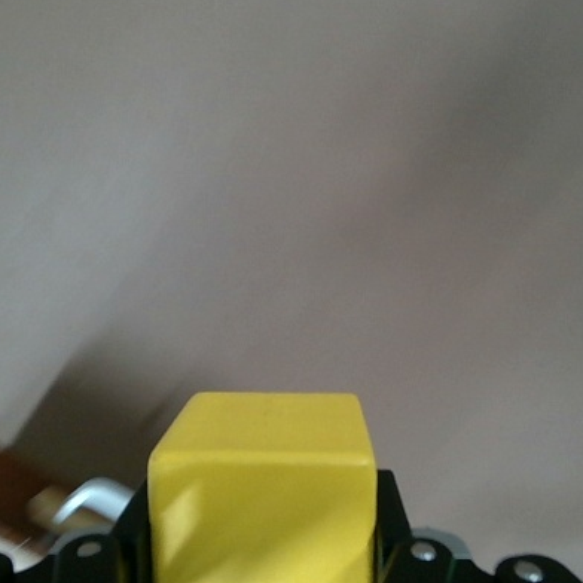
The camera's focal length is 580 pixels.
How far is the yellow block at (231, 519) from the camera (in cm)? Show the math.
Physical size ≈ 4.8 cm
Edge pixels: (150, 519), (374, 519)
Size in the image = 374 - 150 = 224 px
Depth = focal length · physical size / size in the image = 580 · 4.8 / 224 = 12.4 cm
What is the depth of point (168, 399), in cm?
55.1
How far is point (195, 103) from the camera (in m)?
0.473
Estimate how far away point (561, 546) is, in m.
0.644
